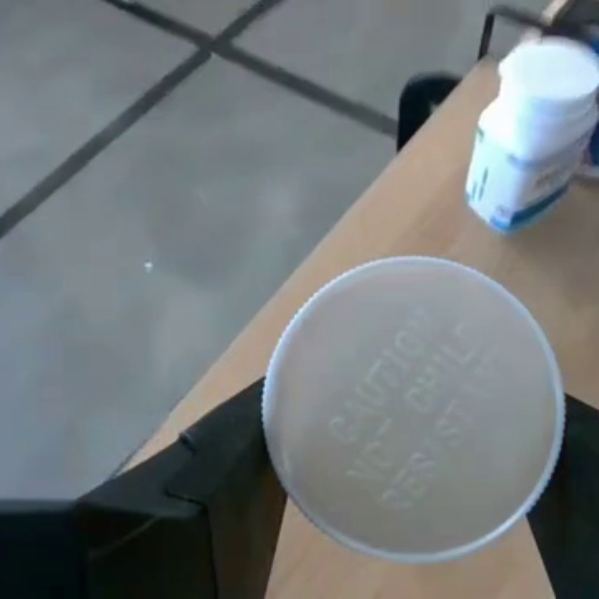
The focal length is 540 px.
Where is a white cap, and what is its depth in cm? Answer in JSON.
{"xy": [413, 390], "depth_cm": 7.9}
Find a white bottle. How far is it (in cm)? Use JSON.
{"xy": [539, 118], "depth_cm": 23.0}
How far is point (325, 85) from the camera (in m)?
1.82
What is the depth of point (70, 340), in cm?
139.3
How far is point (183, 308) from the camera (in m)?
1.42
